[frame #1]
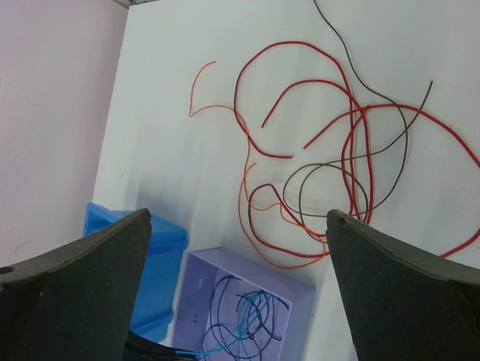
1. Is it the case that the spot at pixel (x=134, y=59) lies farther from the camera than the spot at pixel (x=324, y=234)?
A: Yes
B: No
A
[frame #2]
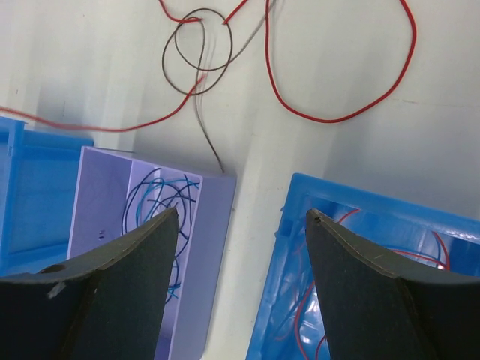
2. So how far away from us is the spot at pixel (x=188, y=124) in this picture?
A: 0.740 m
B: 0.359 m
B
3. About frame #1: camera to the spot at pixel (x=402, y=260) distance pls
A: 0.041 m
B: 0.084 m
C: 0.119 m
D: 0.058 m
B
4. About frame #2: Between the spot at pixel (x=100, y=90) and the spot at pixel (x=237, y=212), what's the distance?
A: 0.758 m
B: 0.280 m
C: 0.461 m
B
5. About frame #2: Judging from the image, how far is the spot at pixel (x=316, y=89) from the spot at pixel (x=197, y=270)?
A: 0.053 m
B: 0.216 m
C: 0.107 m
B
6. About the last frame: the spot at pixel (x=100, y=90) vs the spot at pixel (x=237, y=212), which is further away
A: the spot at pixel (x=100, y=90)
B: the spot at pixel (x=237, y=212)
A
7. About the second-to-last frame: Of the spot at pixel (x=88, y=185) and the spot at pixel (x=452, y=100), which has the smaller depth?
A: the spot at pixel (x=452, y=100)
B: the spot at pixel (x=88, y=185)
A
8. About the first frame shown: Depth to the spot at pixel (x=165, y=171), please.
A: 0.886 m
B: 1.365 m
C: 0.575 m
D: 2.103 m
C
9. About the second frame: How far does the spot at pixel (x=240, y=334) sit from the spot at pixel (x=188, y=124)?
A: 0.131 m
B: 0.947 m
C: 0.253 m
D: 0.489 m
C
